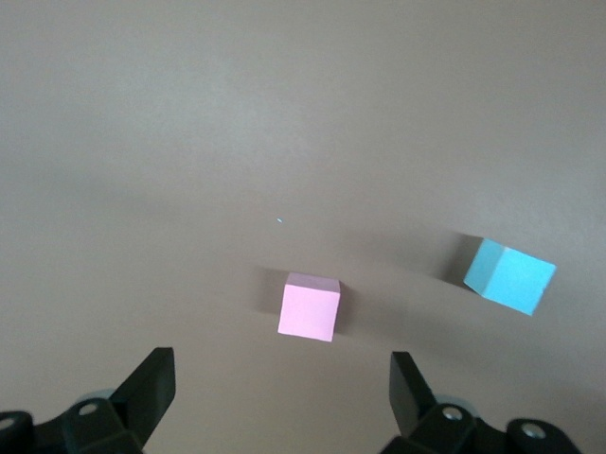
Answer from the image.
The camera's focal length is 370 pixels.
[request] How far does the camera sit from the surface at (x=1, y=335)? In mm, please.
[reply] 518 millimeters
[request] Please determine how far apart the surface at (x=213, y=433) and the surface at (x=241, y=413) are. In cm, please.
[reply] 5.4 centimeters
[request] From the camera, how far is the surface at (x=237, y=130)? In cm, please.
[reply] 45.5 centimeters
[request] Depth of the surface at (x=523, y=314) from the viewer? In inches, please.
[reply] 18.2 inches
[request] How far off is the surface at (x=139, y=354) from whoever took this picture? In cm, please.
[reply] 50.8 centimeters
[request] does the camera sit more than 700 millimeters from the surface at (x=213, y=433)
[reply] no
